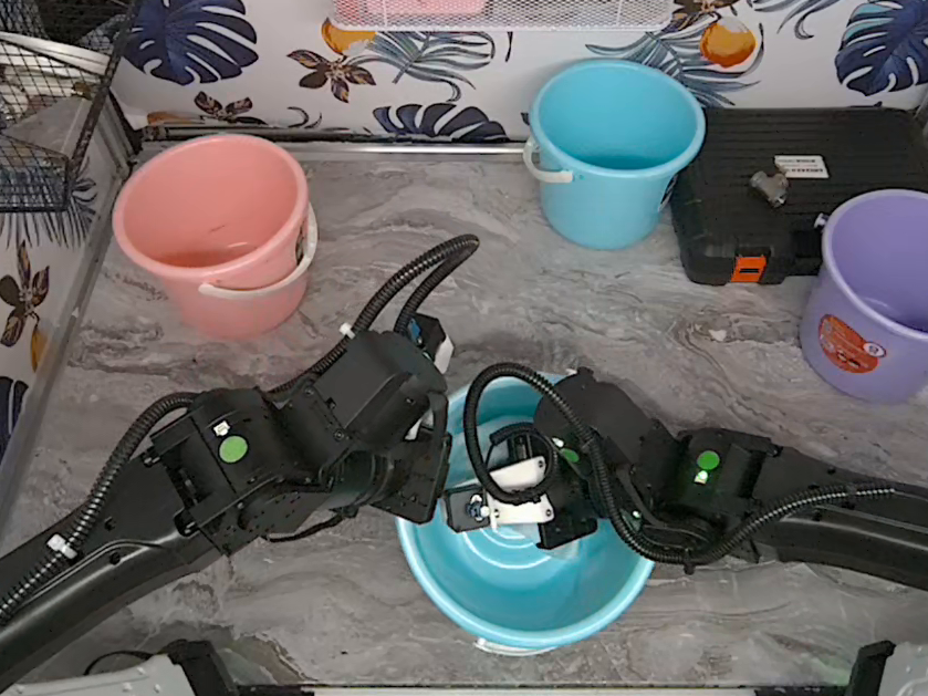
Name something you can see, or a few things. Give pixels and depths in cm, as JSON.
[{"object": "purple plastic bucket", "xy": [906, 283], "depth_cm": 88.2}, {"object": "silver metal pipe fitting", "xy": [774, 187], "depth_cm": 107.7}, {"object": "black tool case orange latches", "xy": [750, 203], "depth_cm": 108.2}]
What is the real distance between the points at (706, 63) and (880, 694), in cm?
78.9
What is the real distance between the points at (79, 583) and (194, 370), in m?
0.601
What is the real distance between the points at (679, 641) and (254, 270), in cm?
57.4
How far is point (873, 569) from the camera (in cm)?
50.6
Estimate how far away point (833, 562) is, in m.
0.518
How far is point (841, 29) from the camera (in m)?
1.107
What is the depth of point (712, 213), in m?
1.072
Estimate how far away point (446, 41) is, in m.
1.127
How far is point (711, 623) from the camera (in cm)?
82.9
